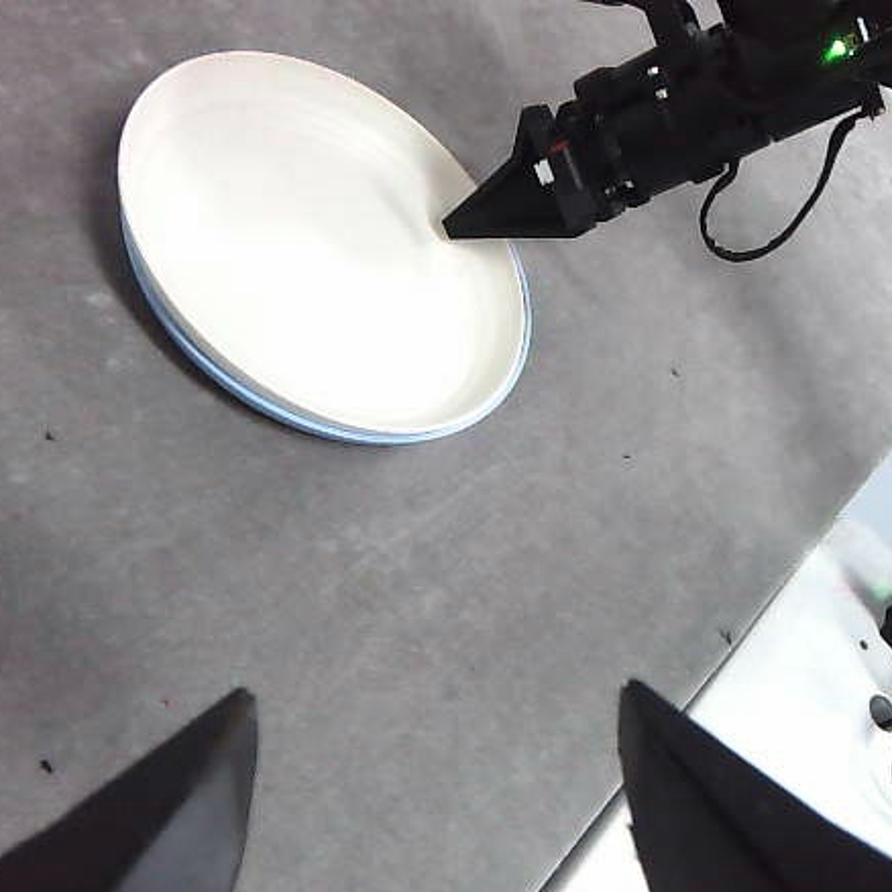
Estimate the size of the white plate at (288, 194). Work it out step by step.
Actual size ≈ 21.0 cm
Opposite edges: (135, 106), (501, 398)
Apparent size = √((501 - 135)² + (398 - 106)²) = 468 px
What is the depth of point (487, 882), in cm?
36.0
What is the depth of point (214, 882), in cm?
10.5
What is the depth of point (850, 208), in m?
0.737
